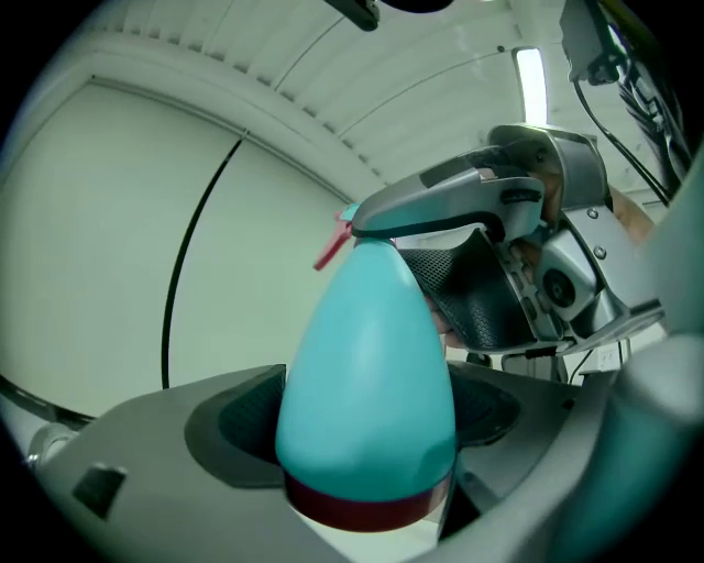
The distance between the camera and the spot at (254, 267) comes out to 94 centimeters.
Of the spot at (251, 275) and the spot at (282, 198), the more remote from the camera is the spot at (282, 198).
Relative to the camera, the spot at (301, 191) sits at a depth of 129 centimeters.
